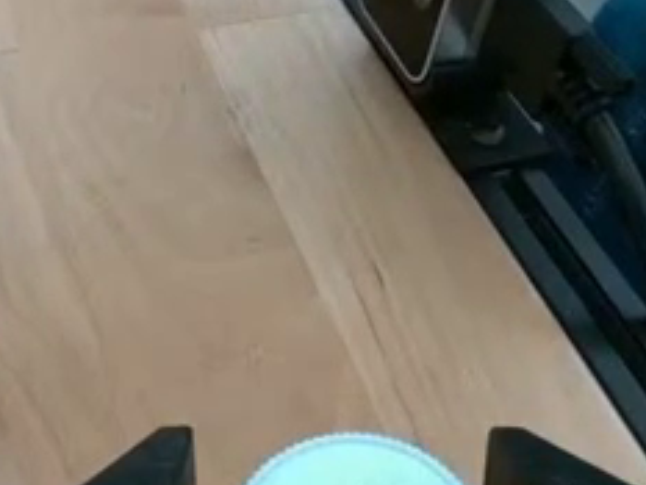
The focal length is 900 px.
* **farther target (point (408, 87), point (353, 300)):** point (408, 87)
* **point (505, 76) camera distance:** 21.0 cm
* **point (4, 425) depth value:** 16.6 cm
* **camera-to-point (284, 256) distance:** 20.4 cm
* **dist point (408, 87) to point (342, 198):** 3.6 cm
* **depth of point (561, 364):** 19.0 cm
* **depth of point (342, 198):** 21.9 cm
